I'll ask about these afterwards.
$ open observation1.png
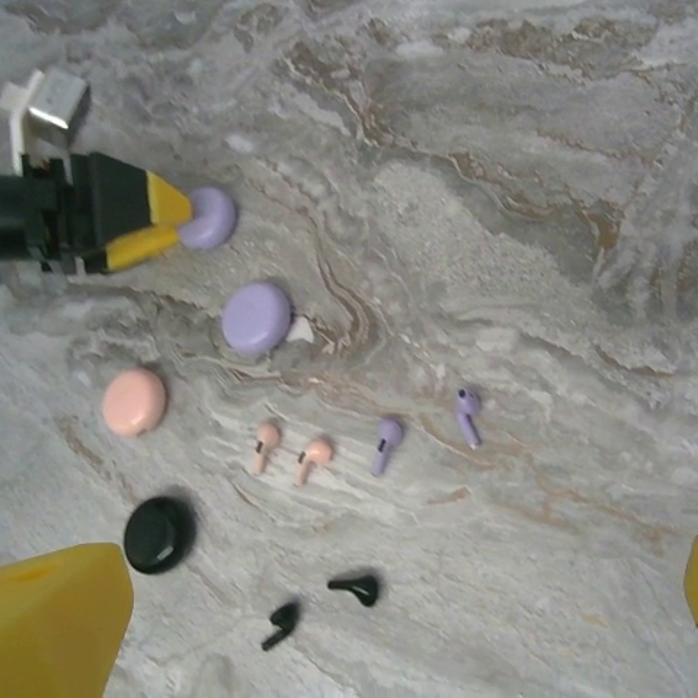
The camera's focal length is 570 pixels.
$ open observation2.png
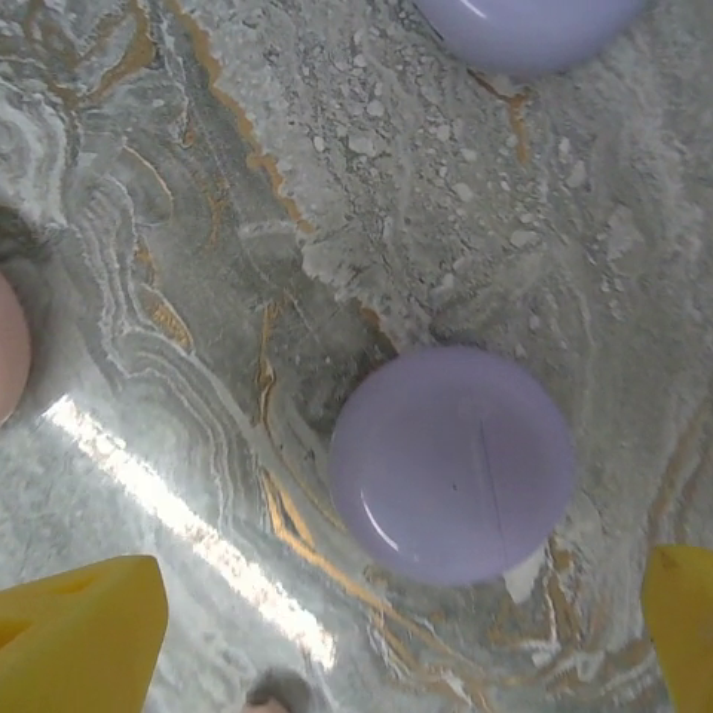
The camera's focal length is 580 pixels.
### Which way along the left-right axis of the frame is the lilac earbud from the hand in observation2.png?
Right.

